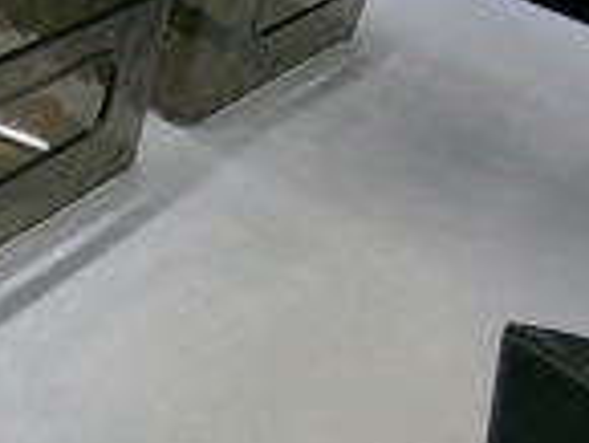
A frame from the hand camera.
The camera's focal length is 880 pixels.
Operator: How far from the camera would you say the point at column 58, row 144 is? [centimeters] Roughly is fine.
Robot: Roughly 29 centimeters.
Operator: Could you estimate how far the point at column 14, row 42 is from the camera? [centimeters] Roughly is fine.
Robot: About 36 centimeters.
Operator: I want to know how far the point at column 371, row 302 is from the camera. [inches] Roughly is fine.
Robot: Its depth is about 13 inches.
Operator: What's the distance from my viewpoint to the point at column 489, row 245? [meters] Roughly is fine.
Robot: About 0.37 meters.
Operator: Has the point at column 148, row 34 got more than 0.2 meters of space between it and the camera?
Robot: yep
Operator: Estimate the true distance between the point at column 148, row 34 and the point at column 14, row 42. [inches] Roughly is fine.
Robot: Estimated: 3 inches.
